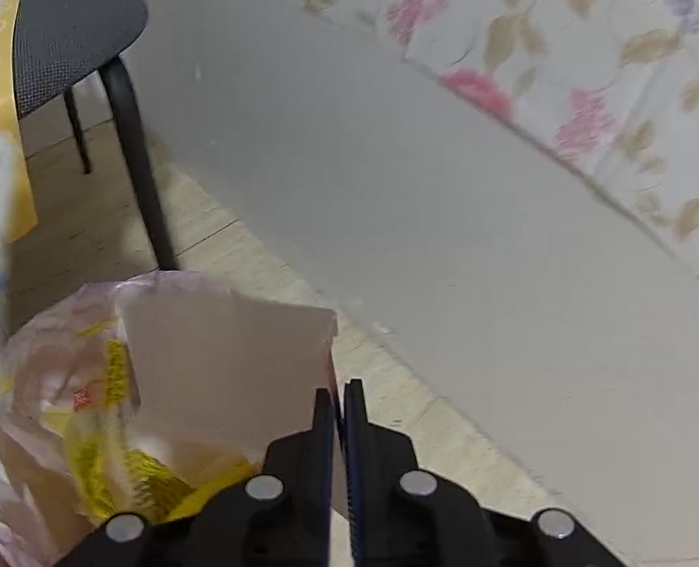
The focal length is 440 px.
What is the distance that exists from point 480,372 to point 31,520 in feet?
1.750

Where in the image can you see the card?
(226, 369)

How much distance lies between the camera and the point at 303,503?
0.252 ft

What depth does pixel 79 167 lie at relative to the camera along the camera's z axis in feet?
2.546

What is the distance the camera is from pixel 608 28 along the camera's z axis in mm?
264

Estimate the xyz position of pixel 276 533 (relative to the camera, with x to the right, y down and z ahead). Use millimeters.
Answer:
(-13, 45, 70)

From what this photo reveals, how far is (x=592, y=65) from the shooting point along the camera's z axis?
0.955 ft

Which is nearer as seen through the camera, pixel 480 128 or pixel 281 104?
pixel 480 128

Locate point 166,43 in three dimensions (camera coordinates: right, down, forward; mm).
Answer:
(-316, -425, 645)

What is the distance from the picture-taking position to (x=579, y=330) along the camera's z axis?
1.403 ft

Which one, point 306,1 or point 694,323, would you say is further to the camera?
point 306,1

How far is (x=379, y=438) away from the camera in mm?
96

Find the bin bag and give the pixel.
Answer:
(47, 455)

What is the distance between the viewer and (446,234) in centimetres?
49.1

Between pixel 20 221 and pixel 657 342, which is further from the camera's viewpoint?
pixel 657 342

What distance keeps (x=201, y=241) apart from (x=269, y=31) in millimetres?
379

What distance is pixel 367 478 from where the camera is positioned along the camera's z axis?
3.29 inches

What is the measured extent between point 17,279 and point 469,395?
2.481ft

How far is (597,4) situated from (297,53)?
13.91 inches
